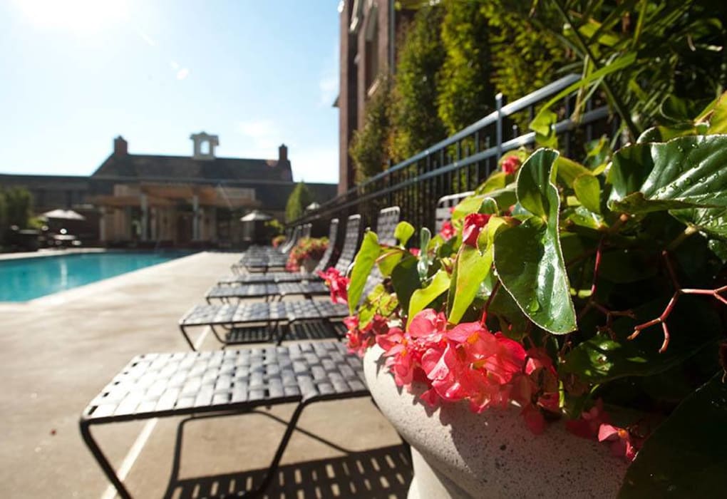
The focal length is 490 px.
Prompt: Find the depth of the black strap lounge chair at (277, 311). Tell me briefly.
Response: Roughly 373 cm from the viewpoint.

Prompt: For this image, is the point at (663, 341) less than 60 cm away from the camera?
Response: No

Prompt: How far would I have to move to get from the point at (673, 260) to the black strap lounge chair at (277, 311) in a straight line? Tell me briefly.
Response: 276 cm

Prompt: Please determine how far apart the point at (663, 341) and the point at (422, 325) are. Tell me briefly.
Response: roughly 69 cm

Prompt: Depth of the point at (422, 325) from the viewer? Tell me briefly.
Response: Approximately 153 cm.

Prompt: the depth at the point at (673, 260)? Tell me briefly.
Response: That's 154 cm.

